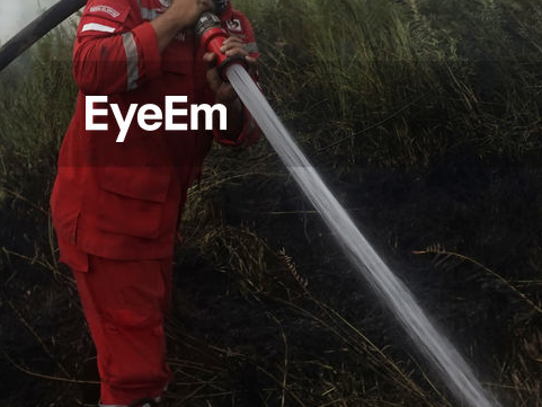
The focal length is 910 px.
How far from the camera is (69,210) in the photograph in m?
2.75

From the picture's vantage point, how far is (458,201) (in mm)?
3887

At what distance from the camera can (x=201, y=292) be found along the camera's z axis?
3.69 metres

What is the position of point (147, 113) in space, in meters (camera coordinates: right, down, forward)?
(-0.37, -0.27, 2.72)

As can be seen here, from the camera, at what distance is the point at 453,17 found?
4.61 m

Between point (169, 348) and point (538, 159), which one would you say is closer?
point (169, 348)

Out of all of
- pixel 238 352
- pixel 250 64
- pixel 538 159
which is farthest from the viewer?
pixel 538 159

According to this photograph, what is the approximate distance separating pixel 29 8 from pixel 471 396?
235 inches

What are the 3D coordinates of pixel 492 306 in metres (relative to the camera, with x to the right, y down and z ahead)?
(0.79, 0.36, 3.27)

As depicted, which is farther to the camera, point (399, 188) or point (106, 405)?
point (399, 188)

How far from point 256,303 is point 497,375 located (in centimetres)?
102

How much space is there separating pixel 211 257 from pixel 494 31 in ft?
5.78

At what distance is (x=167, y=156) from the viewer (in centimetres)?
278

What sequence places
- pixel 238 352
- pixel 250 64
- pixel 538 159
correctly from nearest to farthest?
1. pixel 250 64
2. pixel 238 352
3. pixel 538 159

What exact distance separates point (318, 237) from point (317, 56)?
1.11 metres

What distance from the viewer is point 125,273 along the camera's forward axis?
8.95ft

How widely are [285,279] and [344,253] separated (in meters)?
0.32

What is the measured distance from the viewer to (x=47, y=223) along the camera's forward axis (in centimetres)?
417

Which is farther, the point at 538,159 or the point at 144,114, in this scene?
the point at 538,159

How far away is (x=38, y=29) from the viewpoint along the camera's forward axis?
2912 millimetres

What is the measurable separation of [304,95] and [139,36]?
2126 mm

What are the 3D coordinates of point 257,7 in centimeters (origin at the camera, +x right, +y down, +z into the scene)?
(-8, -116, 529)

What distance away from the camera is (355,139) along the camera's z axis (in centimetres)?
432
